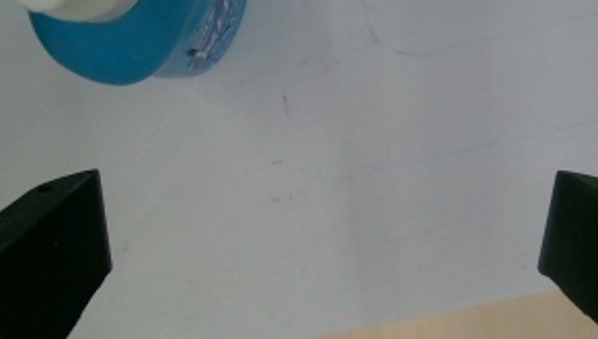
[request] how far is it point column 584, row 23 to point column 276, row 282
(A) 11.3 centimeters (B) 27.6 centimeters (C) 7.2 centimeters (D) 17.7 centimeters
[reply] B
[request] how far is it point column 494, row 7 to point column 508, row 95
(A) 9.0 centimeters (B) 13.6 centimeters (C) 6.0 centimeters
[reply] C
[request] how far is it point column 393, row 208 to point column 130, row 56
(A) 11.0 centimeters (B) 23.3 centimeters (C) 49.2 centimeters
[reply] B
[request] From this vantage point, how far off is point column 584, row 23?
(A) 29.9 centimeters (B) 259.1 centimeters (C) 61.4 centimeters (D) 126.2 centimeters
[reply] A
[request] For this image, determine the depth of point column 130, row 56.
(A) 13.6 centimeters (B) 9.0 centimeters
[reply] A
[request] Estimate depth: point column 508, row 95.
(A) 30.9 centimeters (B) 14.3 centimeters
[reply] A
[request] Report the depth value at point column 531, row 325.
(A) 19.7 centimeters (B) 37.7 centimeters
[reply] B
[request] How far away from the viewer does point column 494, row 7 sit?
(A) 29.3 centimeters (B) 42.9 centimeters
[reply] A
